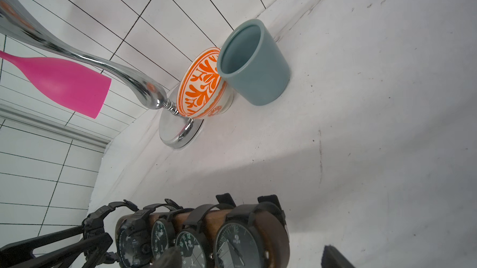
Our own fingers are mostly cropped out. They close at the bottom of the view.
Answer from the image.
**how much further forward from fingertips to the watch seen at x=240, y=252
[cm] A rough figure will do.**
2

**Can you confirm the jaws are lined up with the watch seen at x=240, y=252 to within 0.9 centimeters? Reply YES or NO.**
NO

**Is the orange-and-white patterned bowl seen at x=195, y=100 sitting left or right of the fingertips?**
left

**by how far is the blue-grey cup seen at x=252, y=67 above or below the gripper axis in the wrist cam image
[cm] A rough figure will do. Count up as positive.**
+8

